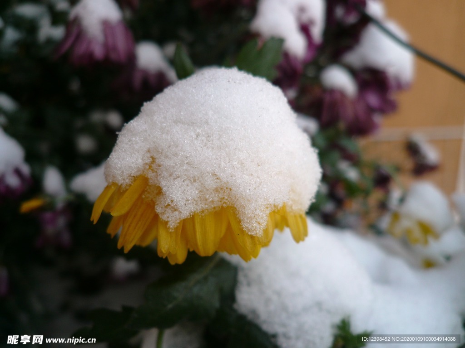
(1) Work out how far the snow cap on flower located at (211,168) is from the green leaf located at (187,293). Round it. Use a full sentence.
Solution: The distance from the snow cap on flower located at (211,168) to the green leaf located at (187,293) is 2 inches.
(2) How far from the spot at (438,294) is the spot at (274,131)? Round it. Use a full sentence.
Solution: Measured point to point, the spot at (274,131) and the spot at (438,294) are 4 inches apart.
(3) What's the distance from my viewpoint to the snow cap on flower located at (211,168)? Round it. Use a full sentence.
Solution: Measured from the camera, the snow cap on flower located at (211,168) is 4 inches away.
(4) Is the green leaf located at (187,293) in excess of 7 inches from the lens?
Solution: no
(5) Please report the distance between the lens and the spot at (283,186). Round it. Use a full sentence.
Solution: The spot at (283,186) appears at a camera distance of 4 inches.
